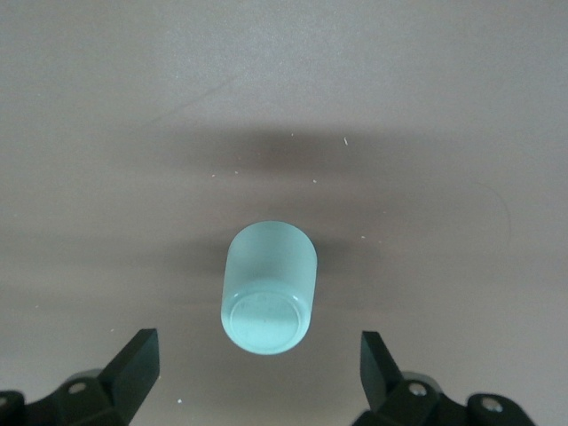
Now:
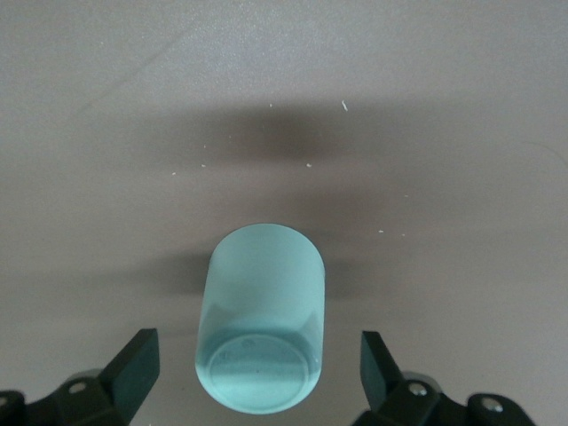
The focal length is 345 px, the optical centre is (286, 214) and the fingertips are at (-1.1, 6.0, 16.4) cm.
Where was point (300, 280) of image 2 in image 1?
[300, 263]
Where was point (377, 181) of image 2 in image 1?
[364, 198]
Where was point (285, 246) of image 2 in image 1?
[290, 238]
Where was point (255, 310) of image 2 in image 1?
[267, 277]
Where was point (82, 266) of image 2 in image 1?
[131, 239]
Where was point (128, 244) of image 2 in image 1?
[169, 225]
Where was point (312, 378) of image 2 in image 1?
[303, 328]
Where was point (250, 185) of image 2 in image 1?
[269, 190]
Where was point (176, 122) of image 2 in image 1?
[220, 138]
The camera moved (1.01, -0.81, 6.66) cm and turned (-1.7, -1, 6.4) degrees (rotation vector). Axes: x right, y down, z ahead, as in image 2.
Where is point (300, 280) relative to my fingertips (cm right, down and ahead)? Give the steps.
In image 1: (300, 263)
Lens distortion: small
Corrected for the turn = (300, 263) rotated by (1.7, 1, -6.4) degrees = (311, 250)
Parallax in y = 250 - 280 = -30 px
Pixels from centre = 250 - 214 = 36 px
Depth = (focal length · move down - pixels from centre · move ahead) / parallax = (345 · (-0.81) - 36 · 6.66) / (-30) = (-279.45 - 239.76) / (-30) = -519.21 / (-30) = 17.3 cm
Right of the camera = (x - centre x) · depth / focal length = (300 - 286) · 17.3 / 345 = 0.7 cm
Down from the camera = (y - centre y) · depth / focal length = (280 - 214) · 17.3 / 345 = 3.3 cm
Offset = (right, down, depth) - fingertips = (0.7, 3.3, 17.3) - (-1.1, 6.0, 16.4) = (1.8, -2.7, 0.9) cm
Between the fingers? no
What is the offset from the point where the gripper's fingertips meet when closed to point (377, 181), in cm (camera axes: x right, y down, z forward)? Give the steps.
In image 1: (364, 198)
Lens distortion: small
Corrected for the turn = (364, 198) rotated by (1.7, 1, -6.4) degrees = (368, 179)
Parallax in x = 368 - 377 = -9 px, too small to triangulate
Depth ≈ 20.3 cm
Right of the camera = (x - centre x) · depth / focal length = (377 - 286) · 20.3 / 345 = 5.4 cm
Down from the camera = (y - centre y) · depth / focal length = (181 - 214) · 20.3 / 345 = -1.9 cm
Offset = (right, down, depth) - fingertips = (5.4, -1.9, 20.3) - (-1.1, 6.0, 16.4) = (6.5, -7.9, 3.9) cm
Between the fingers? no
